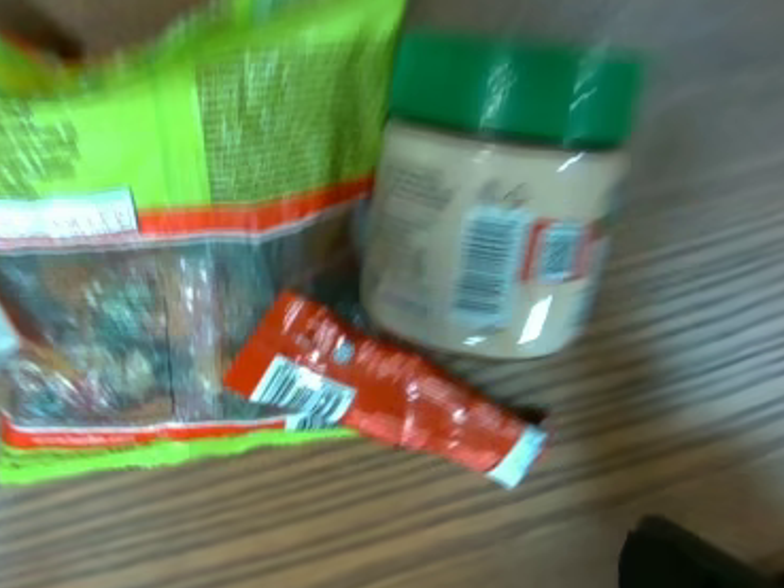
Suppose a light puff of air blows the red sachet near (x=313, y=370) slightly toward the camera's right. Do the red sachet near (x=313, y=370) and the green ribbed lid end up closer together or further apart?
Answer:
closer together
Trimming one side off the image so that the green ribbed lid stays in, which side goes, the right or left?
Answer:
left
